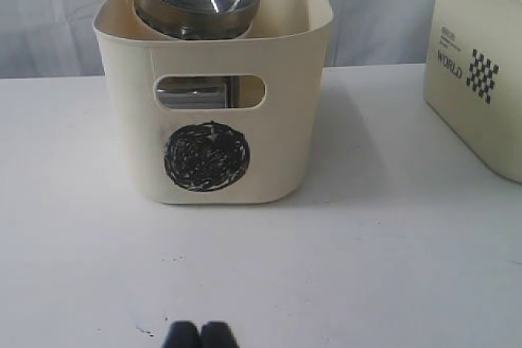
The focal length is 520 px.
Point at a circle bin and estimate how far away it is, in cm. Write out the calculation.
Position in the image: (242, 154)
Endpoints: (110, 96), (317, 96)
Span in the image = 317 - 110 = 207 px
Physical span ~ 15.7 cm
Distance = focal length * physical span / span in the image = 520 * 15.7 / 207 = 39.4 cm
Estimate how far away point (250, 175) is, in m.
0.420
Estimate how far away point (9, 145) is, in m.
0.549
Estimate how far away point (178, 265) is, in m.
0.382
